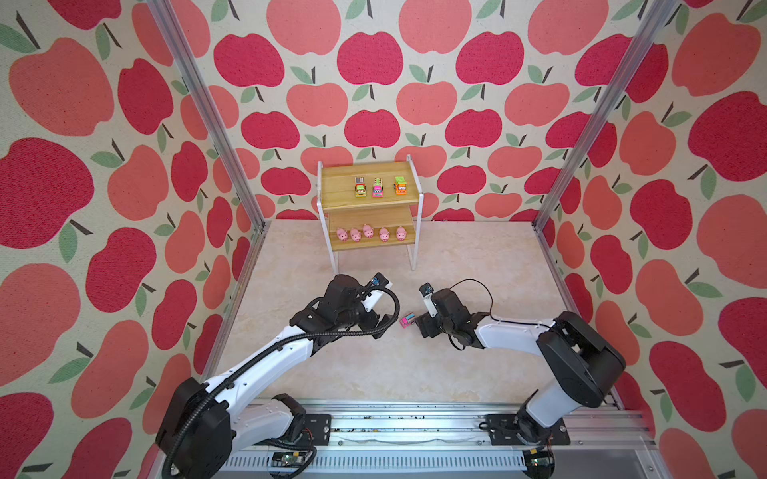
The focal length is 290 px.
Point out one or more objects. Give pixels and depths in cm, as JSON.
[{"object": "small pink toy car", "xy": [378, 192], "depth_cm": 82.1}, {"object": "brown toy block car", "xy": [360, 188], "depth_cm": 82.5}, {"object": "green orange toy truck", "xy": [400, 186], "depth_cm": 83.1}, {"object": "two-tier wooden shelf", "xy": [362, 208], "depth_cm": 81.6}]
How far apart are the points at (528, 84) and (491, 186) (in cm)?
36.8
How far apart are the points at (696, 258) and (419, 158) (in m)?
0.77
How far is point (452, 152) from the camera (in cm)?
104.3
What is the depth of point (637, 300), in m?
0.78
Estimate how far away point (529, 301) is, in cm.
100.2
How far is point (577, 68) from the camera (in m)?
0.82
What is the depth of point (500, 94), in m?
0.89
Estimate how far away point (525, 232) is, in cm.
120.6
